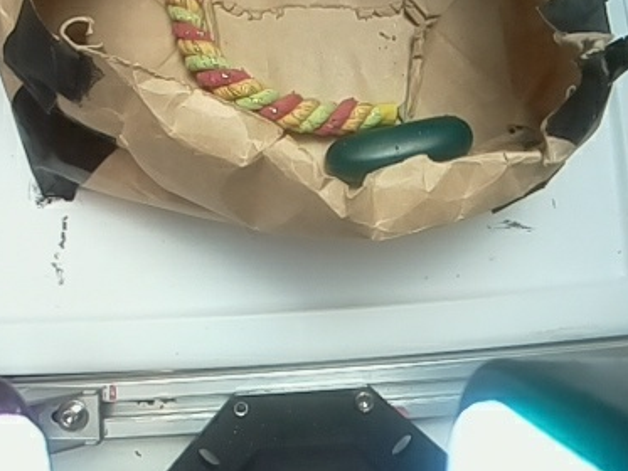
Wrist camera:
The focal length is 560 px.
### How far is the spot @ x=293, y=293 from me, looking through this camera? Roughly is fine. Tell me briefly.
Roughly 28 centimeters.

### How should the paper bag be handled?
Gently, to avoid tearing the paper.

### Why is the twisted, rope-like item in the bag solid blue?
It is not blue; it is multicoloured.

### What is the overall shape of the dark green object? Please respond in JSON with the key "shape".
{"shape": "elongated with rounded ends"}

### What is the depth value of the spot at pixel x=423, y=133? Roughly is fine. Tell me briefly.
Estimated at 28 centimeters.

